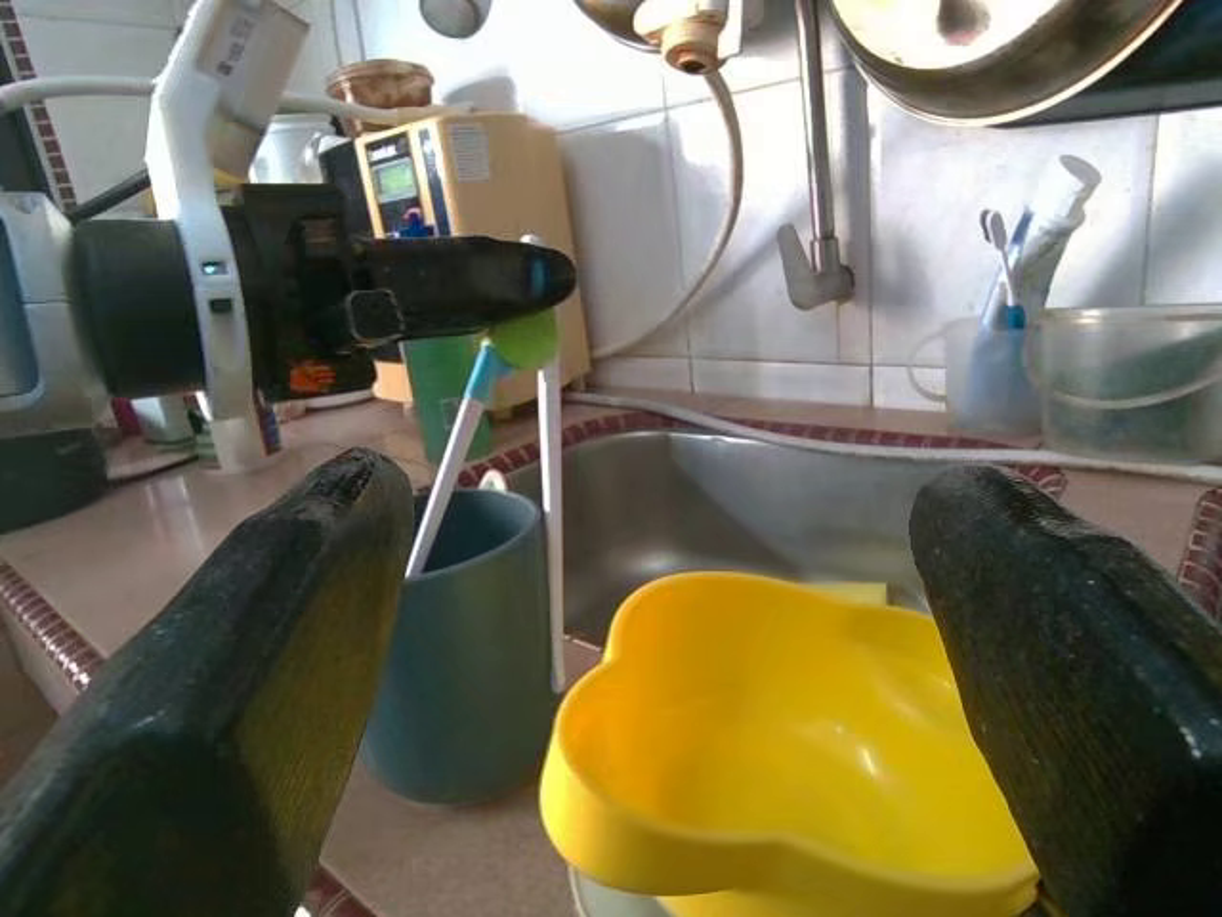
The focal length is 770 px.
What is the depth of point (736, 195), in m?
0.631
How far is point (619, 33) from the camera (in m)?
0.610
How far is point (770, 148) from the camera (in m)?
0.660
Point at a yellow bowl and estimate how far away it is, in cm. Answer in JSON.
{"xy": [760, 755], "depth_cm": 21.4}
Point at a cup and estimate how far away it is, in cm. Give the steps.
Location: (461, 721)
Opposite edges: (439, 803), (519, 496)
Apparent size = √((519 − 439)² + (803 − 496)²) = 317 px
Physical size ≈ 10.8 cm
Distance = focal length × physical size / apparent size = 770 × 10.8 / 317 = 26.2 cm
